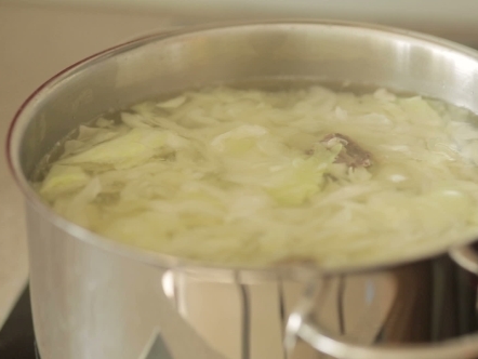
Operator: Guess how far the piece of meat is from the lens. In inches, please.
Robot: 22.2
